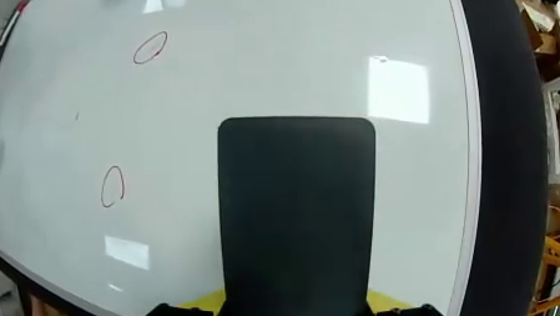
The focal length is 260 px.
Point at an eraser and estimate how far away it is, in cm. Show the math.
Position in the image: (296, 246)
Endpoints: (222, 257), (369, 257)
Span in pixels = 369 − 222 = 147 px
Physical span ≈ 5.0 cm
Distance from the camera = focal length × physical span / span in pixels = 260 × 5.0 / 147 = 8.8 cm
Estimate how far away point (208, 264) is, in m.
0.23
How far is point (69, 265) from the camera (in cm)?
24.0
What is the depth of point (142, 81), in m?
0.23
